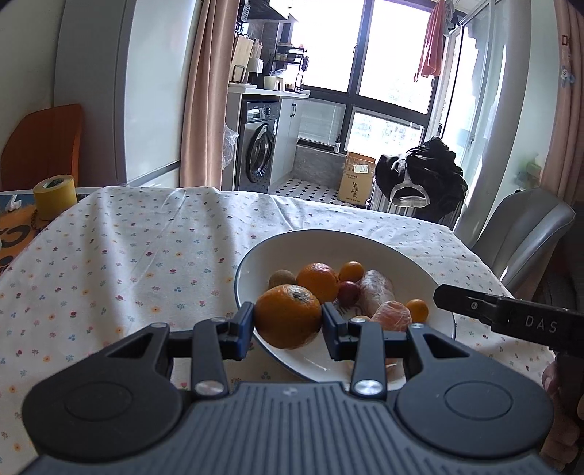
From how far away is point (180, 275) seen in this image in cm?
26.6

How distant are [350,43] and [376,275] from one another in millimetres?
2800

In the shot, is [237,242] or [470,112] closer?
[237,242]

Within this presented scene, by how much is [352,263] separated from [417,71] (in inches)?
86.38

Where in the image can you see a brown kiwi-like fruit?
[281, 280]

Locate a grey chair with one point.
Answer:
[526,234]

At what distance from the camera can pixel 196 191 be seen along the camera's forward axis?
1.484 ft

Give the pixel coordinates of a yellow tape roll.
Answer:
(55, 196)

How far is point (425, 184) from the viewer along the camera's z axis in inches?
41.67

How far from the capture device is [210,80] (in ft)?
3.209

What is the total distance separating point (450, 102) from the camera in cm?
164.6

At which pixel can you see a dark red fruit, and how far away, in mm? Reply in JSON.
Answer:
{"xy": [349, 292], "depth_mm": 250}

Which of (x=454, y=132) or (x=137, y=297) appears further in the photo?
(x=454, y=132)

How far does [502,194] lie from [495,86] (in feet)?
1.958

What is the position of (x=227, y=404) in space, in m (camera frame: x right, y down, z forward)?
(-0.014, 0.036, 0.053)

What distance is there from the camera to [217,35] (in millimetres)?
874

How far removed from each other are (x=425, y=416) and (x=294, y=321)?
8.5 cm

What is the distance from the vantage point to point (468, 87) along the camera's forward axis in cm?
138.6

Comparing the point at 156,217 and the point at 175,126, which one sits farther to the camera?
the point at 175,126

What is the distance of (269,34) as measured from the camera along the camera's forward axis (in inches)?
85.57

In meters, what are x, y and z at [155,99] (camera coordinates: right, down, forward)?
(-0.481, -0.521, 0.796)

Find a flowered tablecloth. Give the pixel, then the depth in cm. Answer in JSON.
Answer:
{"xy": [128, 256], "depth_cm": 27.4}

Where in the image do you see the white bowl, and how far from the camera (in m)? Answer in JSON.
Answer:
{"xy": [256, 256], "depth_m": 0.256}
